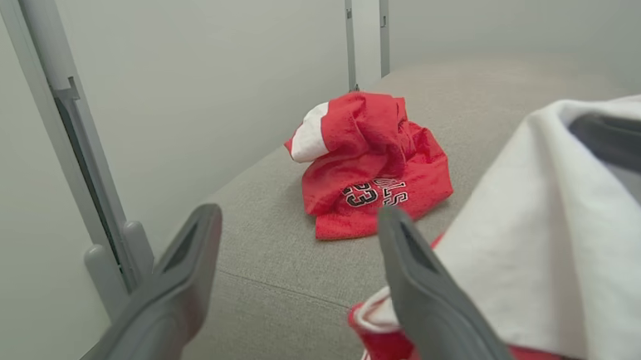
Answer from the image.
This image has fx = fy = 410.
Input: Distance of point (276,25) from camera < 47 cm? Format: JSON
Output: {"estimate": false}
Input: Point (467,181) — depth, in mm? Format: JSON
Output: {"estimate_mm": 451}
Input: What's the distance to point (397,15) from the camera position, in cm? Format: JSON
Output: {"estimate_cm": 130.4}
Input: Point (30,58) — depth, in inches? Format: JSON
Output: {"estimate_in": 21.6}
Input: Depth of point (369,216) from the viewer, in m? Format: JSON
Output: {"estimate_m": 0.404}
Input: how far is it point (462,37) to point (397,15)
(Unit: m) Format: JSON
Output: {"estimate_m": 0.217}
